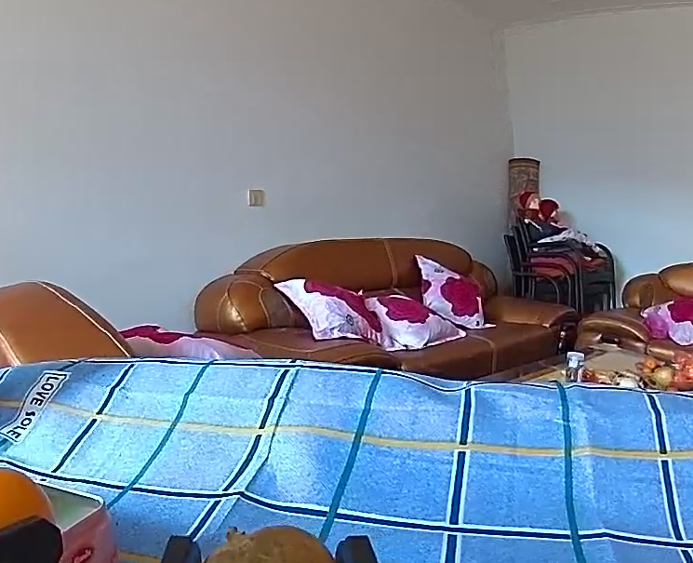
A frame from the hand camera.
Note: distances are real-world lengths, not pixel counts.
Give me the direct distance from pixel column 197, row 236 to pixel column 452, row 519.
8.4 feet
Give me the direct distance from pixel column 110, row 81 to pixel column 338, row 409.
8.1 feet
Give me the direct distance from pixel column 309, row 219 to pixel column 603, row 24.
9.8 feet
